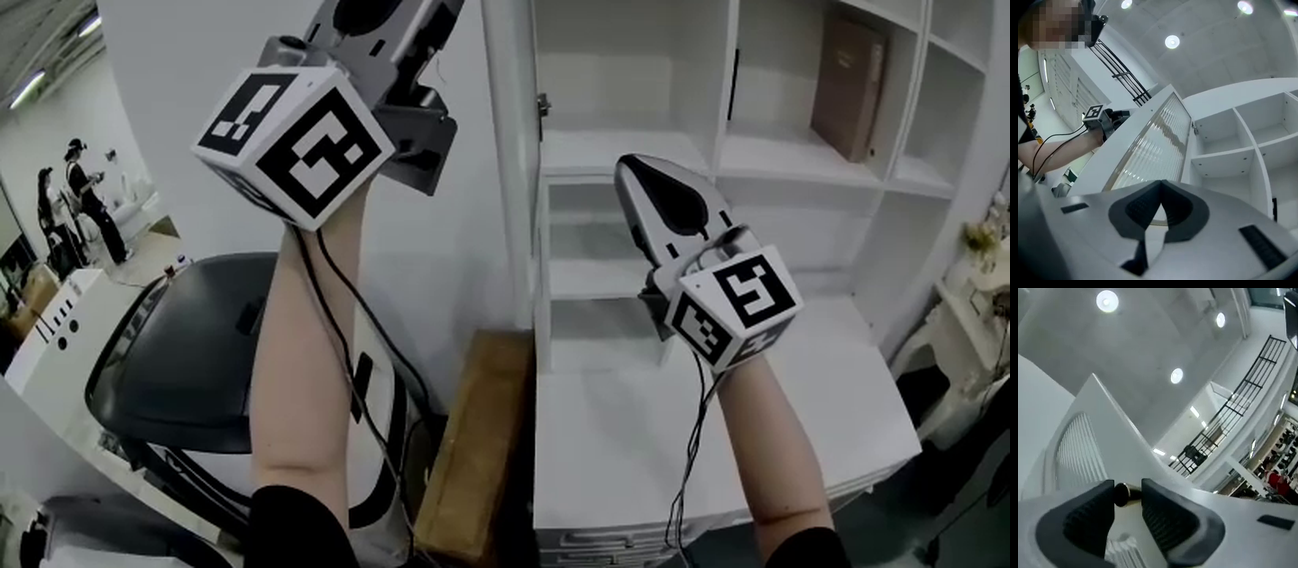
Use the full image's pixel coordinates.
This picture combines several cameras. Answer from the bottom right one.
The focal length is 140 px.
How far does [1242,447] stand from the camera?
4675mm

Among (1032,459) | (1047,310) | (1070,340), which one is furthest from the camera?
(1070,340)

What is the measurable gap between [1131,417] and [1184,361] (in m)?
3.24

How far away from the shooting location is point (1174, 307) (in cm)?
373.1

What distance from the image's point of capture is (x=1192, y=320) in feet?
14.13

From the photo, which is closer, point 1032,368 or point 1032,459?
point 1032,459

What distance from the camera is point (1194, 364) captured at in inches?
219.00

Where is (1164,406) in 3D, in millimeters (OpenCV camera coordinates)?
(296, -960, 6094)

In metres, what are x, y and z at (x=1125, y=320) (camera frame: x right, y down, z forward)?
(-0.857, -3.301, 3.367)

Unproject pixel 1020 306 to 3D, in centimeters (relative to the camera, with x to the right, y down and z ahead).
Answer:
(-258.9, -242.1, 116.6)

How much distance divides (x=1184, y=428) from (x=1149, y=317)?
5115 millimetres

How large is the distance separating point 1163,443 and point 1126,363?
13.571ft

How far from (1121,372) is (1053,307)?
2.99 m

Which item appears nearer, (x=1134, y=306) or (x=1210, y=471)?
(x=1134, y=306)

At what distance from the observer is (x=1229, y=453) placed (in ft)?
14.30

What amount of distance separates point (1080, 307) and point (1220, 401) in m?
6.93

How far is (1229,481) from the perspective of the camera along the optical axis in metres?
7.24

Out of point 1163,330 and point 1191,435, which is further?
point 1191,435

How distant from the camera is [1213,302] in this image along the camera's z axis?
4009 mm

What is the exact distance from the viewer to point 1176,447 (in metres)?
7.65

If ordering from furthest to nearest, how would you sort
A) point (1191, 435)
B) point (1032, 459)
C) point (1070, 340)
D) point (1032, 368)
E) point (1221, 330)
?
point (1191, 435)
point (1221, 330)
point (1070, 340)
point (1032, 368)
point (1032, 459)

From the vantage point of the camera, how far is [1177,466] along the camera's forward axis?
5.50 m

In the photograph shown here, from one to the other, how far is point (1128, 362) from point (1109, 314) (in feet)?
5.70
